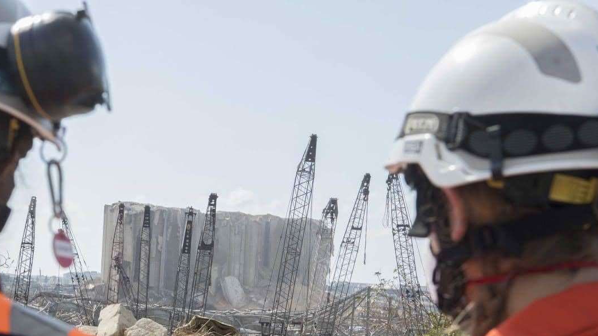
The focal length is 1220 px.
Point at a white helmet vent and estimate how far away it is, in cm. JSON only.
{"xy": [539, 47], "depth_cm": 139.9}
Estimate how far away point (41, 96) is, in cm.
135.6
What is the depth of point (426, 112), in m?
1.485
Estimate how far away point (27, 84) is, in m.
1.347
